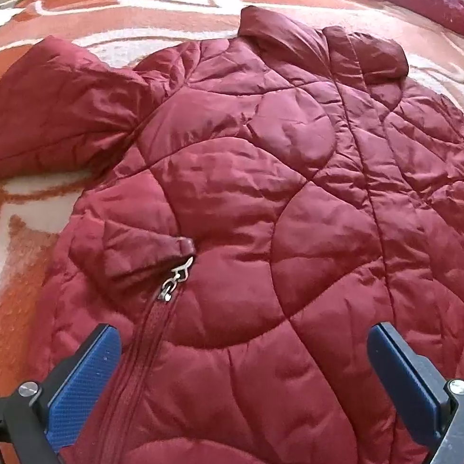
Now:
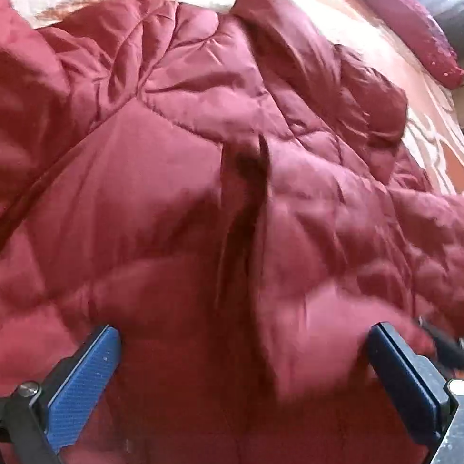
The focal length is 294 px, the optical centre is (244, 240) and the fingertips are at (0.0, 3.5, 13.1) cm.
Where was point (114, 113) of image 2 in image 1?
[174, 93]
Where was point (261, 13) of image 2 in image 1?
[255, 27]
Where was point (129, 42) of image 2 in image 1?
[175, 65]
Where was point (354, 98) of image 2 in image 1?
[343, 55]
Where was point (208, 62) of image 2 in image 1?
[225, 63]
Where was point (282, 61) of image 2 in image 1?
[277, 50]
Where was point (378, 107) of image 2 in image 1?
[365, 56]
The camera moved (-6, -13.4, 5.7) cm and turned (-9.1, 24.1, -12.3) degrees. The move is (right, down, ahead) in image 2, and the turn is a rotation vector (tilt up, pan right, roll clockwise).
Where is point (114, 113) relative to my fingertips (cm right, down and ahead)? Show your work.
Match in image 1: (174, 93)
Lens distortion: too large to triangulate
Depth ~ 13.3 cm
Right of the camera ~ -6.8 cm
Down from the camera ~ -6.6 cm
From the fingertips = (right, down, depth) - fingertips = (-6.8, -6.6, 13.3) - (0.0, 3.5, 13.1) = (-6.8, -10.1, 0.2) cm
Between the fingers? no
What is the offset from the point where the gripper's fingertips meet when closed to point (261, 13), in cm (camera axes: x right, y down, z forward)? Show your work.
Match in image 1: (255, 27)
Lens distortion: too large to triangulate
Depth ~ 20.1 cm
Right of the camera ~ 1.6 cm
Down from the camera ~ -19.9 cm
From the fingertips = (right, down, depth) - fingertips = (1.6, -19.9, 20.1) - (0.0, 3.5, 13.1) = (1.6, -23.4, 7.0) cm
Between the fingers? no
